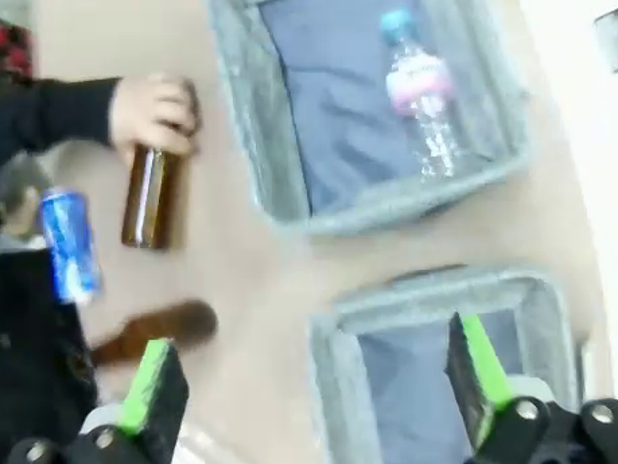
how far past the spot at pixel (444, 41) is the blue can at (67, 246), depth-wise
[mm]
=> 99 millimetres.
Tell me how far into the scene the spot at pixel (364, 417) sits, measured from the camera. [mm]
=> 473 millimetres.
Can you tell how far the spot at pixel (383, 258) is from the camera in mm?
=> 468 millimetres.
The spot at pixel (283, 101) is how far from the camera in mm?
=> 457 millimetres.
How far away from the viewer does the spot at pixel (286, 128) sit in mm?
=> 453 millimetres.
How far off is the spot at pixel (427, 225) from whoever took this picture in mm?
=> 455 millimetres.
Could you estimate how far the spot at pixel (533, 73) is from the camera in mm?
=> 415 millimetres.
